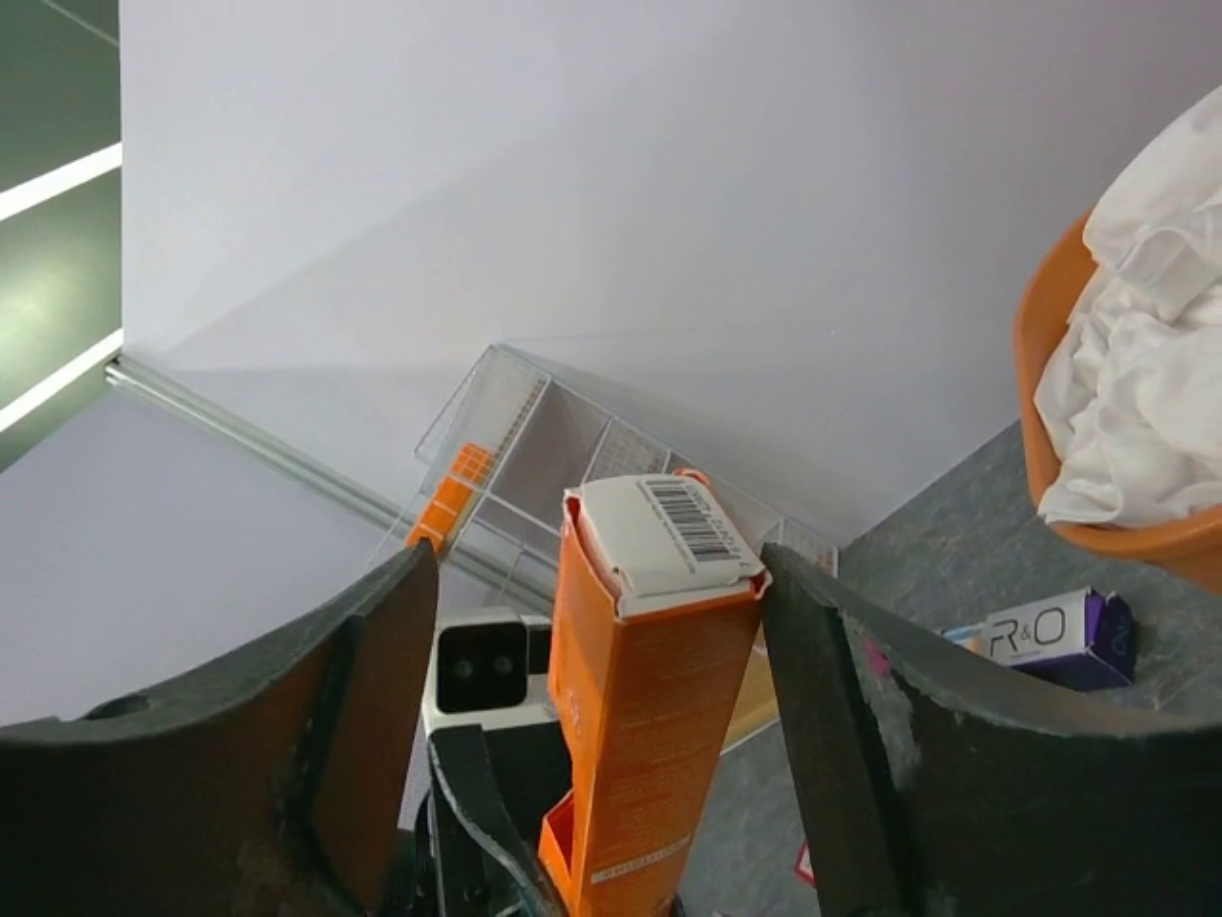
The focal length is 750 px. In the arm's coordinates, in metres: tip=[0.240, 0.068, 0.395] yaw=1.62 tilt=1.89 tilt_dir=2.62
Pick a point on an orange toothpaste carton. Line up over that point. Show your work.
Orange toothpaste carton: at (659, 587)
Going straight down, the gripper lands at: (598, 564)
Error right in the picture ≈ 0.008 m
Error up in the picture ≈ -0.018 m
Picture right, in the arm's axes = (cos(yaw), sin(yaw)) = (cos(1.62), sin(1.62)) = (-0.049, 0.999)
Picture up, in the arm's axes = (-sin(yaw), cos(yaw)) = (-0.999, -0.049)
Move = error right × picture right + error up × picture up = 0.008 × (-0.049, 0.999) + (-0.018) × (-0.999, -0.049) = (0.018, 0.009) m
Goal = tip + move = (0.240, 0.068) + (0.018, 0.009) = (0.258, 0.077) m
Length of the move = √(0.018² + 0.009²) = 0.02012 m
Lined up to begin with (within 0.02 m)? 0.02012 ≥ 0.02, so no
